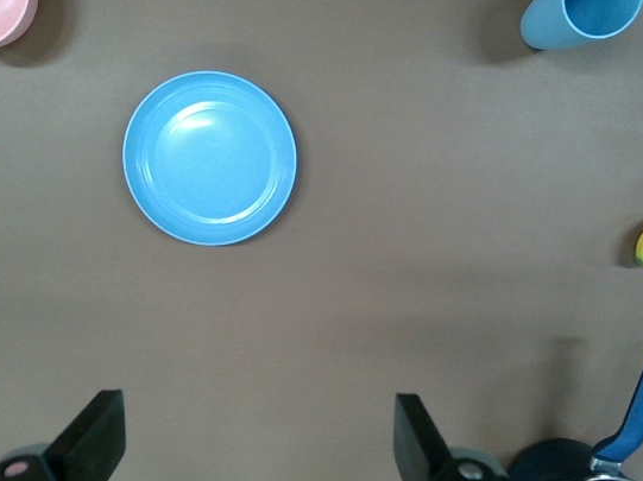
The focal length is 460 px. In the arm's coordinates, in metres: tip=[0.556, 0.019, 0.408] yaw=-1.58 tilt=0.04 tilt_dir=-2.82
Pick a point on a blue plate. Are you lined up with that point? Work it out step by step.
Blue plate: pixel (210, 158)
Going straight down, the gripper lands at: (278, 235)
Gap right in the image ≈ -0.077 m
Gap up in the image ≈ 0.095 m
Image right, in the arm's axes = (cos(yaw), sin(yaw)) = (cos(-1.58), sin(-1.58)) = (-0.009, -1.000)
Image up, in the arm's axes = (-sin(yaw), cos(yaw)) = (1.000, -0.009)
Move = gap right × image right + gap up × image up = -0.077 × (-0.009, -1.000) + 0.095 × (1.000, -0.009) = (0.096, 0.076) m
New position = tip + move = (0.556, 0.019) + (0.096, 0.076) = (0.652, 0.095) m
Length of the move = √(0.096² + 0.076²) = 0.122 m
Lined up (within 0.02 m)? 0.122 ≥ 0.02, so no
